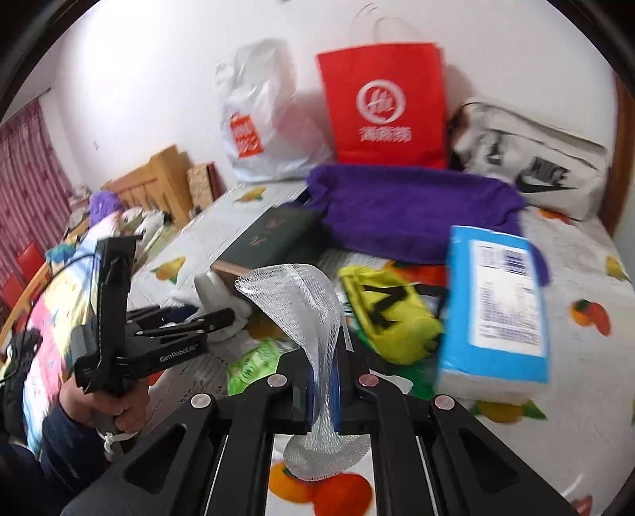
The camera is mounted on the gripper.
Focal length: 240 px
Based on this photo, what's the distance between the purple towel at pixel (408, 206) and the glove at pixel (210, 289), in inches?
12.0in
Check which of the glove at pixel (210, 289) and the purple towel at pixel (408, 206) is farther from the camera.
the purple towel
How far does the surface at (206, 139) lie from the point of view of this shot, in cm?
73.1cm
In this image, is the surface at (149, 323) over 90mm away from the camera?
yes
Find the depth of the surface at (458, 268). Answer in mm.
186mm
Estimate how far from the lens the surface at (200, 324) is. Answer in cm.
20.3cm
